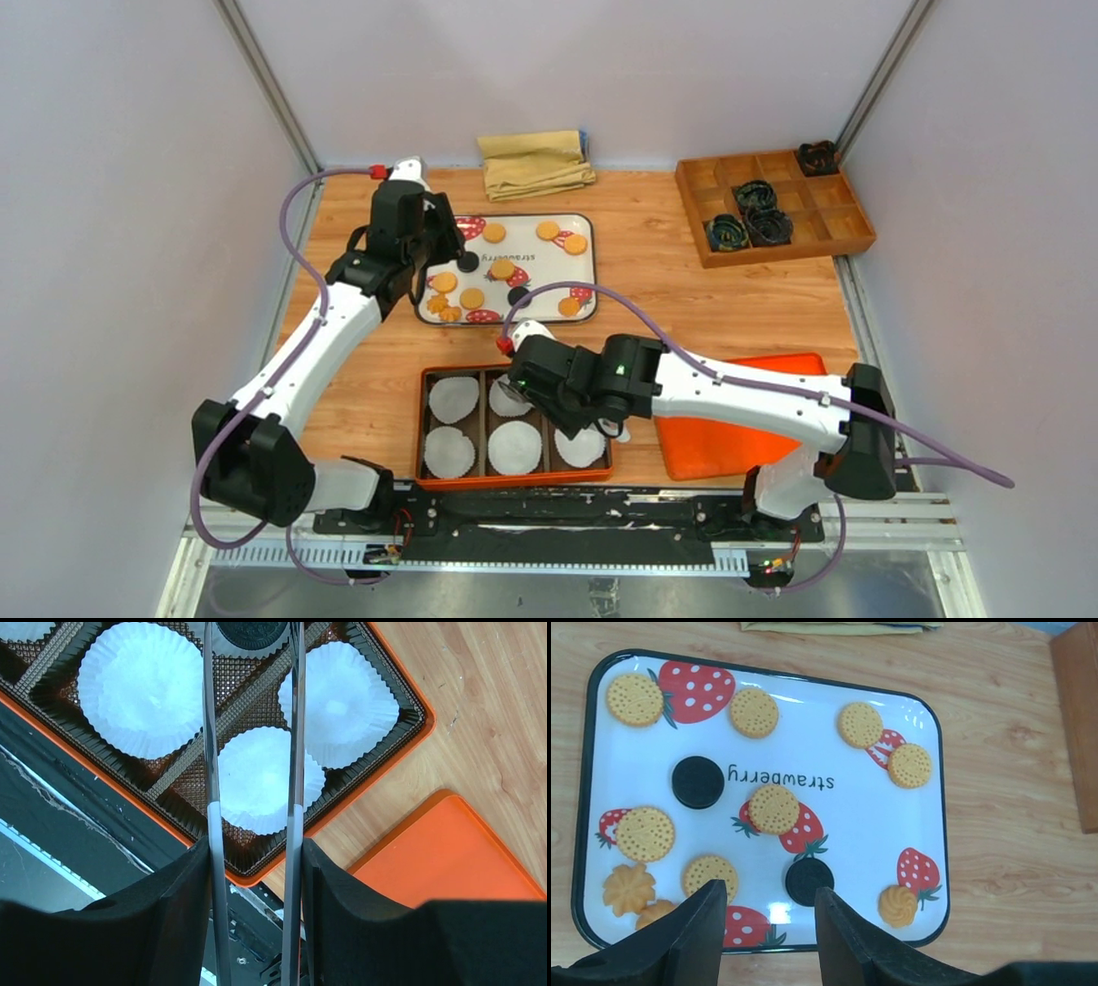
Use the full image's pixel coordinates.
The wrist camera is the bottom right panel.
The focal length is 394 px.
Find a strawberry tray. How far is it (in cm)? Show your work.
Position in the image: (867, 831)
Edge pixels: (579, 796), (945, 812)
Size in the image = √((945 - 579)² + (812 - 796)²) = 366 px
Physical size ≈ 36.1 cm
Distance = focal length · physical size / size in the image = 394 · 36.1 / 366 = 38.9 cm
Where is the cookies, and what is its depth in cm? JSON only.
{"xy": [773, 808], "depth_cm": 36.7}
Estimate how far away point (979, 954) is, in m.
0.423
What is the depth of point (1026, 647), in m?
0.501
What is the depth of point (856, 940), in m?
0.090
